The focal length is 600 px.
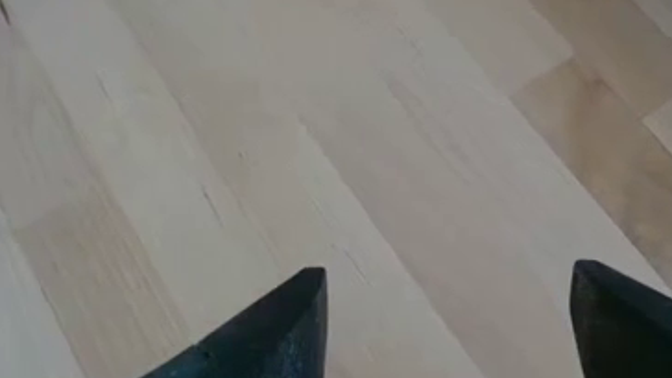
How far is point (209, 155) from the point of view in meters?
0.300

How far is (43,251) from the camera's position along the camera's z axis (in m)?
0.290

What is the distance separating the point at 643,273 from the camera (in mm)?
260

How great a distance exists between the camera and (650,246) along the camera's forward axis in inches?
10.41

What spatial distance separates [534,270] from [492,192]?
0.041 metres

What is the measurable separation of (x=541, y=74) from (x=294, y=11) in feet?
0.443

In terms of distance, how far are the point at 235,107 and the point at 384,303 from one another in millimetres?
123

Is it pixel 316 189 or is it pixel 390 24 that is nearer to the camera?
pixel 316 189

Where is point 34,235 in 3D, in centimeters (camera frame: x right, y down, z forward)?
(-13.8, 2.1, 29.3)

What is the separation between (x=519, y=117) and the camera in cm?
29.4

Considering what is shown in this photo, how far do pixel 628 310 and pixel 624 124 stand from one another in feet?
0.773

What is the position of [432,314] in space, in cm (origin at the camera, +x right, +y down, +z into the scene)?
(4.3, 5.5, 26.3)

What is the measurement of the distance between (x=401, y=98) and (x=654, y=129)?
0.127 meters

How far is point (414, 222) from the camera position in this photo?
0.279 meters

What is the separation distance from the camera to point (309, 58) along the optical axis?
1.035 feet

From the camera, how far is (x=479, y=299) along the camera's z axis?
0.264 meters

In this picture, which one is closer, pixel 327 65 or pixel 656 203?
pixel 656 203

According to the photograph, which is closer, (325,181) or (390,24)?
(325,181)

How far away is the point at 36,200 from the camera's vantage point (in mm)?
300

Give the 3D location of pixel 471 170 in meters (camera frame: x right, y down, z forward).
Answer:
(0.066, -0.009, 0.286)

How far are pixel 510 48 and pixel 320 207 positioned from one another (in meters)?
0.130
